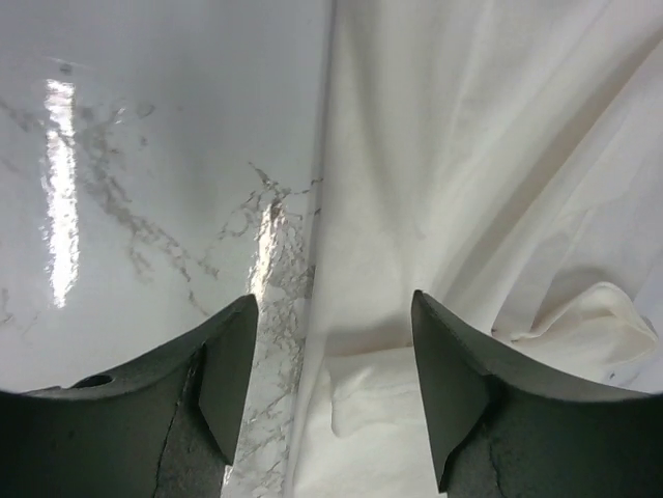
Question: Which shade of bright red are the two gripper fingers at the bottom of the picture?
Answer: The gripper fingers are not red; they are black.

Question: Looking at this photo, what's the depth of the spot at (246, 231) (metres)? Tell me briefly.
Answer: 0.181 m, roughly.

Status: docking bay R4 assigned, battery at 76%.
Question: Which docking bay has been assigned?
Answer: Bay R4

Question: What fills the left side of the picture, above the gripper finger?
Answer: A shiny marble-patterned surface

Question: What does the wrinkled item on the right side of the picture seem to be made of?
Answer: It seems to be made of thin, soft fabric.

